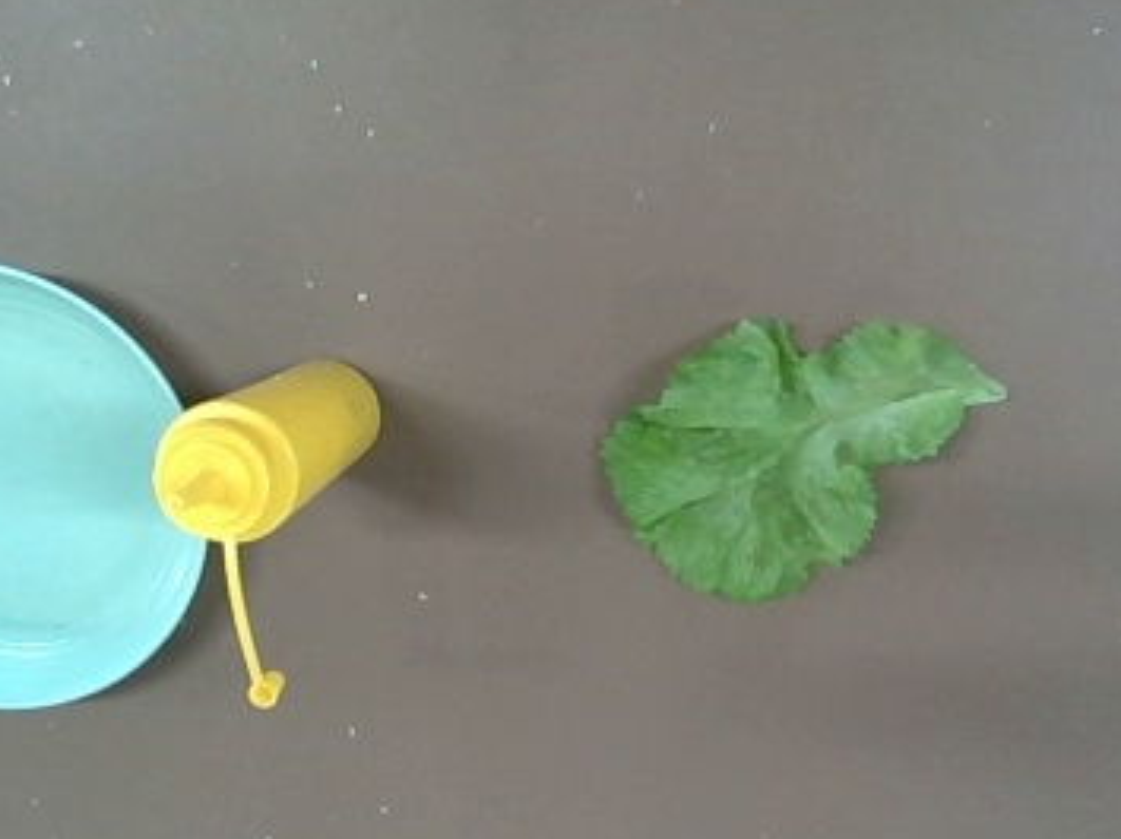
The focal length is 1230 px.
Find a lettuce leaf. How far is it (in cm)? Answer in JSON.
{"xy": [739, 476], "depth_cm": 53.4}
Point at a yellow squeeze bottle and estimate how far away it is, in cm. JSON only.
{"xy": [261, 451], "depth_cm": 39.2}
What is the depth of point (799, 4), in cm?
49.3
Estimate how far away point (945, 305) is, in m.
0.523
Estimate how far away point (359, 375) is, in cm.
52.8
